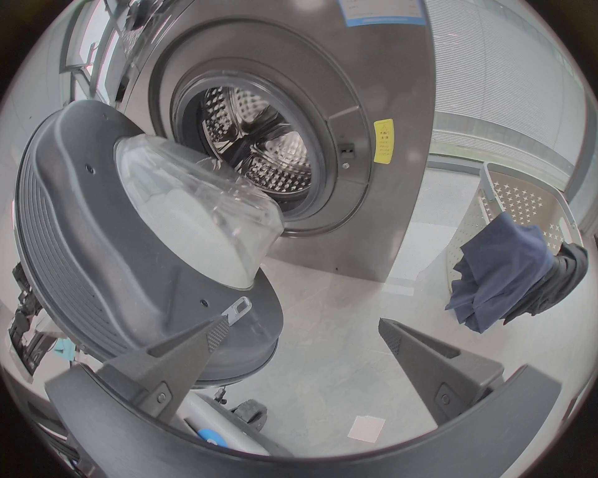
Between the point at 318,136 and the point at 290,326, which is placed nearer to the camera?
the point at 318,136

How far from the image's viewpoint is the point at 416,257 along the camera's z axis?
0.511 m

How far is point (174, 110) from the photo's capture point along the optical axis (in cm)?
18.7

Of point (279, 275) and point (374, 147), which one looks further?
point (279, 275)

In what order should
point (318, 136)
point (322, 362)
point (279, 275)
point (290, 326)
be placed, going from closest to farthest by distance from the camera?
1. point (318, 136)
2. point (322, 362)
3. point (290, 326)
4. point (279, 275)

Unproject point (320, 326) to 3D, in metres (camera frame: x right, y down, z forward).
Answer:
(0.071, 0.290, 0.497)

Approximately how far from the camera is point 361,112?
0.134 meters

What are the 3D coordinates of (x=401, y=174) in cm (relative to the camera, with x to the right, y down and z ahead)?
(12.7, -8.1, 17.4)

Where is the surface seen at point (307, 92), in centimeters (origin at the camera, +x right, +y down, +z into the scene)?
(0.9, -15.8, 13.8)

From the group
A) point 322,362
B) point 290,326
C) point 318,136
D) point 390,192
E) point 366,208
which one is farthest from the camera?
point 290,326

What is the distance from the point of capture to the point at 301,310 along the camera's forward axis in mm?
550

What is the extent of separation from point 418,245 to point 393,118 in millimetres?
562

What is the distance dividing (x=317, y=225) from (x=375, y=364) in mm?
445

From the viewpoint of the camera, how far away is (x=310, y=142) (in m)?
0.191

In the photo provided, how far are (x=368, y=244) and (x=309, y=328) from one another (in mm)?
356

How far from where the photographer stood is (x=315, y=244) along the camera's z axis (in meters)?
0.422

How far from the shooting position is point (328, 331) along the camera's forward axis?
1.576 ft

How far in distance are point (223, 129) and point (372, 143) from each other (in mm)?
546

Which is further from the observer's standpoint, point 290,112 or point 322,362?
point 322,362

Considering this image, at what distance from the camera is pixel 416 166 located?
0.156 m

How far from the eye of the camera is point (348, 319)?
1.585 ft

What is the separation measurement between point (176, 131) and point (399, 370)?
799 millimetres

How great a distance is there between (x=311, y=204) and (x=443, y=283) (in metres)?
0.531
